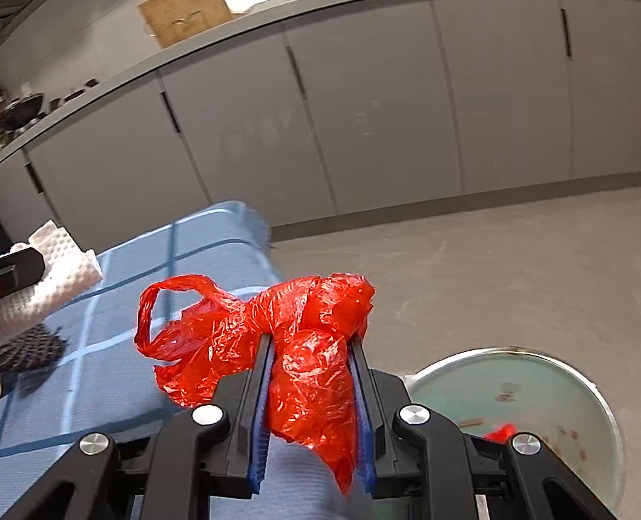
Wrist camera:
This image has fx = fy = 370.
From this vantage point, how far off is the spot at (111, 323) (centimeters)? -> About 33.0 cm
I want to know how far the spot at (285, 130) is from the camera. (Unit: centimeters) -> About 108.8 cm
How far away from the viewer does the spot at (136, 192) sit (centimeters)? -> About 127.7 cm
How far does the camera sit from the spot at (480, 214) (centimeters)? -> About 116.1 cm
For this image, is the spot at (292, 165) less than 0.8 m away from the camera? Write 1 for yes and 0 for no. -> 0
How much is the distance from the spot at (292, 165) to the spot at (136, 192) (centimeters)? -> About 61.9 cm
